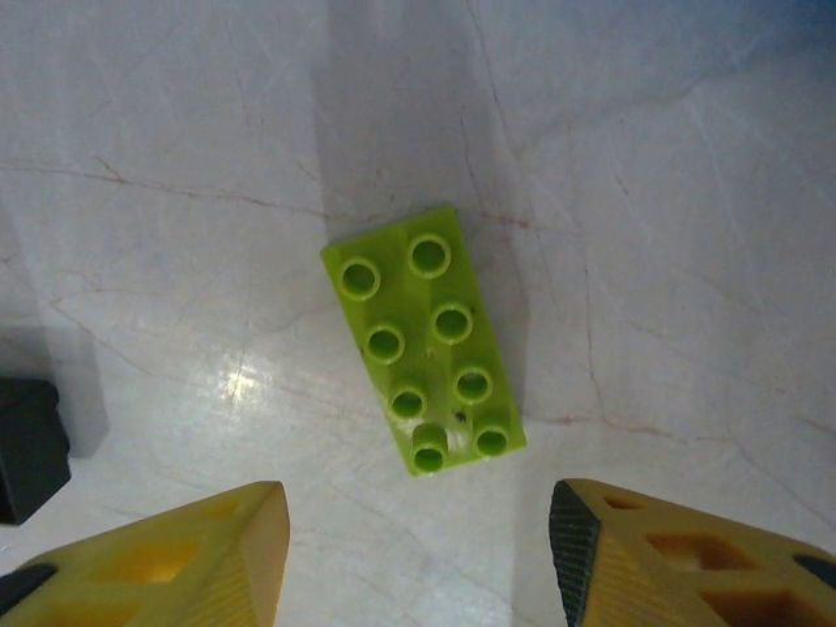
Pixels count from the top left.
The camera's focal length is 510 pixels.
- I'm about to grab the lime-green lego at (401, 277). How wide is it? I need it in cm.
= 3.1
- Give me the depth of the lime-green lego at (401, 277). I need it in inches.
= 4.5
